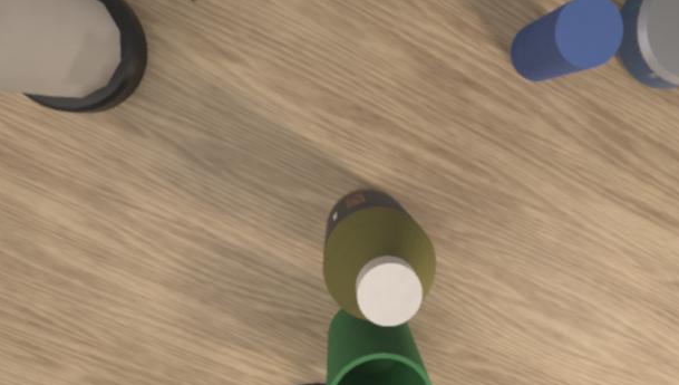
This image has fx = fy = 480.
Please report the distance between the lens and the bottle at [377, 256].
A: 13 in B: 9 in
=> B
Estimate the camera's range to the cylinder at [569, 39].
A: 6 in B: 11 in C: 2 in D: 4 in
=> B
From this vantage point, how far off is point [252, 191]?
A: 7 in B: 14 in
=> B
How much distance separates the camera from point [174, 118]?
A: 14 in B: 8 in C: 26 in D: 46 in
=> A
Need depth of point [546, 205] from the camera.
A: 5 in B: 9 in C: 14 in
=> C
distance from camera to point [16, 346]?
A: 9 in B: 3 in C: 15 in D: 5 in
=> C
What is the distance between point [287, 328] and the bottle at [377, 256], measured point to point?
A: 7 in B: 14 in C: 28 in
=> A
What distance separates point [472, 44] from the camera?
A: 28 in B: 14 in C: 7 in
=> B
